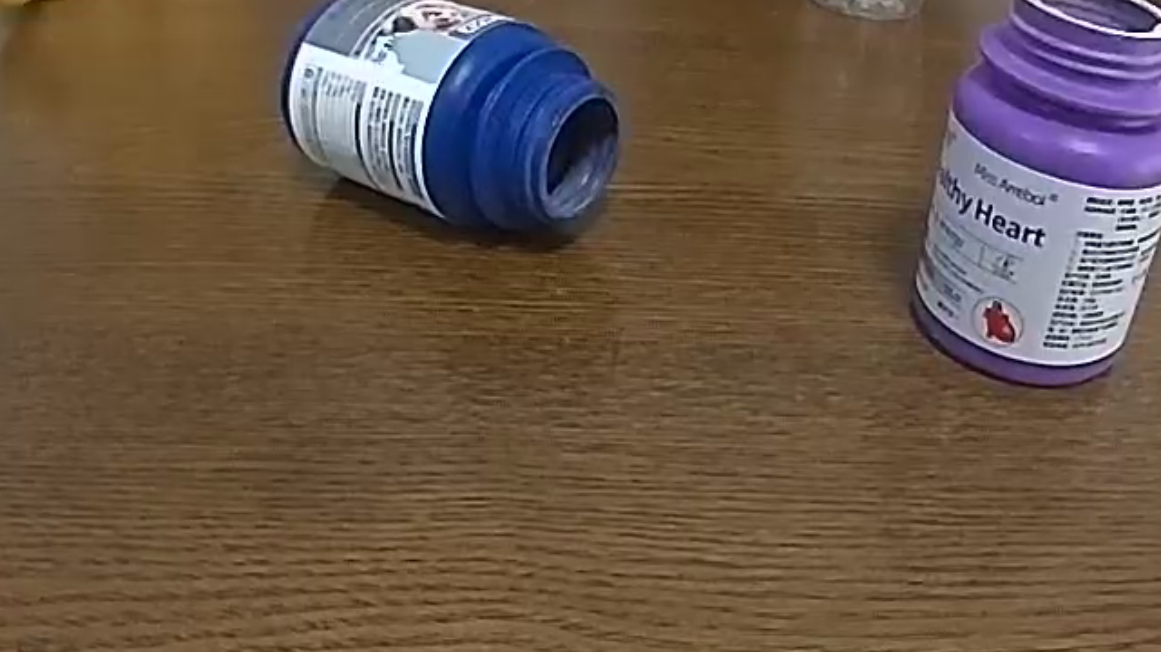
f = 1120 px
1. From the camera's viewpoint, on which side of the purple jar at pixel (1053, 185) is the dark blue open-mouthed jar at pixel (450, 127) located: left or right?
Left.
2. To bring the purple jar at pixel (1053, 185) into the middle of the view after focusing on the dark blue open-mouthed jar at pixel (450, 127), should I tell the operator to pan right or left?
Right.
